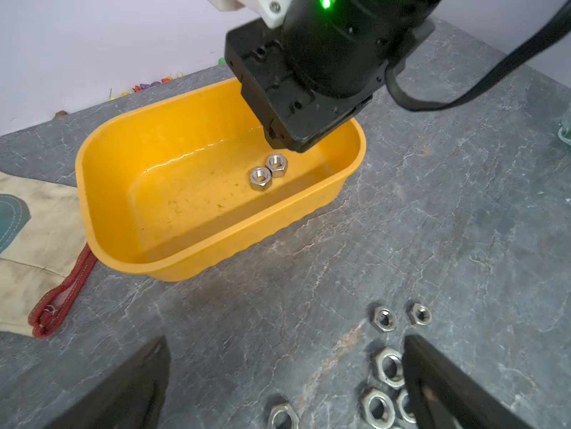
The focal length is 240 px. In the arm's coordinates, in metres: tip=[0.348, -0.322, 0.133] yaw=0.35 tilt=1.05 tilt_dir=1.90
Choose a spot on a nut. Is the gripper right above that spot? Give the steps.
Nut: pixel (259, 176)
Where the gripper would land: (279, 364)
Offset right in the picture: about -0.024 m
Offset up in the picture: about 0.175 m
Picture right, in the arm's axes = (cos(yaw), sin(yaw)) = (cos(0.35), sin(0.35)) = (0.939, 0.343)
Picture up, in the arm's axes = (-sin(yaw), cos(yaw)) = (-0.343, 0.939)
Move = offset right * picture right + offset up * picture up = -0.024 * (0.939, 0.343) + 0.175 * (-0.343, 0.939) = (-0.083, 0.156) m
New position = tip + move = (0.348, -0.322) + (-0.083, 0.156) = (0.265, -0.166) m
Length of the move = sqrt((-0.083)^2 + 0.156^2) = 0.177 m
Lined up (within 0.02 m)? 0.177 >= 0.02, so no
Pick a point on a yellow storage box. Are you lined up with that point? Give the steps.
Yellow storage box: pixel (173, 210)
Where the gripper would land: (279, 364)
Offset right in the picture: about -0.114 m
Offset up in the picture: about 0.133 m
Picture right, in the arm's axes = (cos(yaw), sin(yaw)) = (cos(0.35), sin(0.35)) = (0.939, 0.343)
Picture up, in the arm's axes = (-sin(yaw), cos(yaw)) = (-0.343, 0.939)
Move = offset right * picture right + offset up * picture up = -0.114 * (0.939, 0.343) + 0.133 * (-0.343, 0.939) = (-0.153, 0.086) m
New position = tip + move = (0.348, -0.322) + (-0.153, 0.086) = (0.195, -0.236) m
Length of the move = sqrt((-0.153)^2 + 0.086^2) = 0.176 m
Lined up (within 0.02 m)? 0.176 >= 0.02, so no
